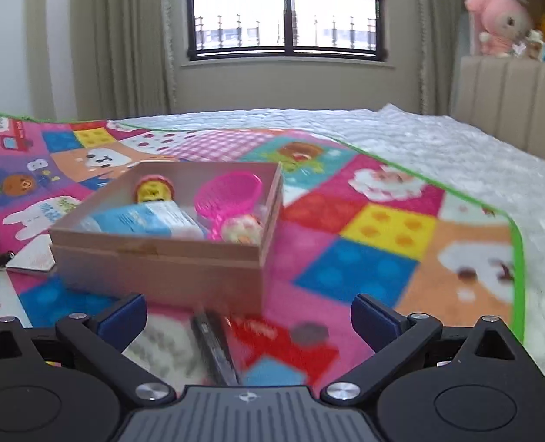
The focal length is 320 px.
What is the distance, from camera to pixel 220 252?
0.229m

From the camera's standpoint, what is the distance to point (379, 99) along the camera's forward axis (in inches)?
82.77

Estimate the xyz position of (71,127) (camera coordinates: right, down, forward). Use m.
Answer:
(-0.552, -0.262, 0.745)

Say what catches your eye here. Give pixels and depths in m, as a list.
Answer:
- pink sieve [231,191]: 0.382 m
- box [165,260]: 0.233 m
- mat [394,239]: 0.345 m
- bed [482,151]: 0.775 m
- dark pen [217,348]: 0.191 m

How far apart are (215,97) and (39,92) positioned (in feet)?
3.917

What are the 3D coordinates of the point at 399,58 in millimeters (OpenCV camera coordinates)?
(920, -1143, 1960)

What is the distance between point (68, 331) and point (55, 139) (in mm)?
815

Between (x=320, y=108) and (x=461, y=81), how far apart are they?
1.043 metres

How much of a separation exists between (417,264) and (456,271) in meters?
0.041

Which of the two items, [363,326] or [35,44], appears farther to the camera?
[35,44]

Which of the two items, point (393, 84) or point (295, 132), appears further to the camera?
point (393, 84)

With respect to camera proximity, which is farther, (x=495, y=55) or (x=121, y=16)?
(x=121, y=16)

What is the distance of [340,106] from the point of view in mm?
2137

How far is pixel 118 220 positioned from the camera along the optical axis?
284mm

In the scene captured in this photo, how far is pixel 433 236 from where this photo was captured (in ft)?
1.117

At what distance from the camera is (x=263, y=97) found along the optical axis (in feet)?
6.954

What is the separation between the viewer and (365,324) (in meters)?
0.113

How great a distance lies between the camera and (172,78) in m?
1.940
